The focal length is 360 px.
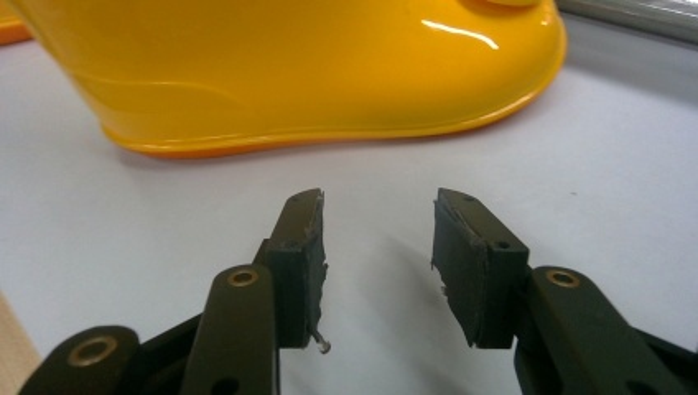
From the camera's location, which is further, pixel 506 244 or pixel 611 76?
pixel 611 76

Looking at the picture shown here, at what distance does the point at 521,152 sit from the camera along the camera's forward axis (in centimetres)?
14.7

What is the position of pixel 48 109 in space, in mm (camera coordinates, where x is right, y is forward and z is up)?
(-168, 199, 49)

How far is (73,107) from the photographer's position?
0.648 feet

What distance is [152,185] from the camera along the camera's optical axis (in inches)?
6.28

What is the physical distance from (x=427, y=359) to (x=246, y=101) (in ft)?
0.387

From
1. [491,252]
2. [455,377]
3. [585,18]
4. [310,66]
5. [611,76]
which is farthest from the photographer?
[585,18]

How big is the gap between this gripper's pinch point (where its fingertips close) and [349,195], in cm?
3.4

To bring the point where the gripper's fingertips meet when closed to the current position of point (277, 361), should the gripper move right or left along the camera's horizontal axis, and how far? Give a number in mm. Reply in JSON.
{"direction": "left", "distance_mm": 20}

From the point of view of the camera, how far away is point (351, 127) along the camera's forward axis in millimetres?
155

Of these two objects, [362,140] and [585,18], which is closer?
[362,140]

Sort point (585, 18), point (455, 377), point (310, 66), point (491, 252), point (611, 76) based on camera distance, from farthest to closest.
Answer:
1. point (585, 18)
2. point (611, 76)
3. point (310, 66)
4. point (455, 377)
5. point (491, 252)

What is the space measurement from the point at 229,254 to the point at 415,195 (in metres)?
0.075

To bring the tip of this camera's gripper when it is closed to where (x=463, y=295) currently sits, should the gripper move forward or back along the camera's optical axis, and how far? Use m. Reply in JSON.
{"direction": "back", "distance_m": 0.033}

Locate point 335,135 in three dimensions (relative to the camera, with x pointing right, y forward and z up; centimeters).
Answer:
(-0.6, 15.9, 2.7)

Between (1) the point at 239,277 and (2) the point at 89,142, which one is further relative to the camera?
(2) the point at 89,142

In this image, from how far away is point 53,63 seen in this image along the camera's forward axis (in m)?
0.224

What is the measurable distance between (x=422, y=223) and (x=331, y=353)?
0.056 meters

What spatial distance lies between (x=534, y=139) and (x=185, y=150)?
152 mm

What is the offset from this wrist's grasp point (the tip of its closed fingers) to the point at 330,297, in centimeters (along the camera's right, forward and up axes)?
(-1.5, 1.0, -2.8)

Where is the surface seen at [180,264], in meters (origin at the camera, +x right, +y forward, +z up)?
(-0.064, 0.136, -0.026)

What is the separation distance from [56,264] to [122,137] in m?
0.059

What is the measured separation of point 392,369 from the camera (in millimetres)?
108

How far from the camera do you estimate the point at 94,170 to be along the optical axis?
169mm

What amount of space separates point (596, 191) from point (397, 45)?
9.4 centimetres

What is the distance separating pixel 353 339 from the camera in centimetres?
11.4

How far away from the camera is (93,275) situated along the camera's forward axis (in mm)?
138
